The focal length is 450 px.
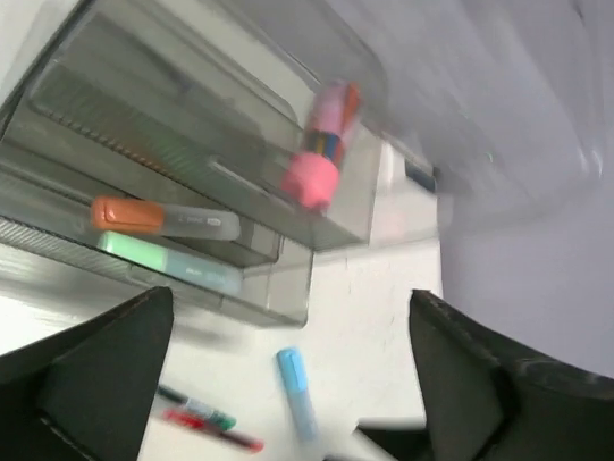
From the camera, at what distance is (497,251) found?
78.3 cm

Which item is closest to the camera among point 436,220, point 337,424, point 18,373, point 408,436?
point 18,373

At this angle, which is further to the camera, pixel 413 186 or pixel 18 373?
pixel 413 186

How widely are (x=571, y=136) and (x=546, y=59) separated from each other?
21.1 cm

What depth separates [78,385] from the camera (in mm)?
87

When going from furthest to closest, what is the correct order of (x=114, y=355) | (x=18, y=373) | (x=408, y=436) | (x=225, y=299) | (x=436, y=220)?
(x=436, y=220), (x=408, y=436), (x=225, y=299), (x=114, y=355), (x=18, y=373)

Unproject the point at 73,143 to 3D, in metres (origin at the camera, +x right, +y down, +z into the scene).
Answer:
(-0.157, -0.058, 0.299)

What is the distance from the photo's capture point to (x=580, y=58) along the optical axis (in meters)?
0.563

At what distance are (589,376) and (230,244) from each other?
363mm

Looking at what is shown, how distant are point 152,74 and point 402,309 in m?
0.521

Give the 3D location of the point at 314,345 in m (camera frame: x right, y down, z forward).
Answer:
(0.009, 0.135, 0.518)

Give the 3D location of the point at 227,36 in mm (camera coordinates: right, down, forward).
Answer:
(-66, -160, 374)

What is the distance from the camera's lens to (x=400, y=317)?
0.668 meters

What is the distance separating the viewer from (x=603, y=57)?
1.834 ft

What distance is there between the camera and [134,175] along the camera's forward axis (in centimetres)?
35.4

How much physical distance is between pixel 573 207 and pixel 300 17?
57.0 cm

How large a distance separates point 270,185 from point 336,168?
0.060 meters

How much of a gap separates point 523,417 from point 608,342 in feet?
2.325

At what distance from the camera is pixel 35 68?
9.13 inches

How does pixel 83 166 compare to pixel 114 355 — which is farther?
pixel 83 166

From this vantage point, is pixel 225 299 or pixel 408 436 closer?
pixel 225 299

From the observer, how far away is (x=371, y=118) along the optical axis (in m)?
0.394

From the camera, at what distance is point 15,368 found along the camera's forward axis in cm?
8.0
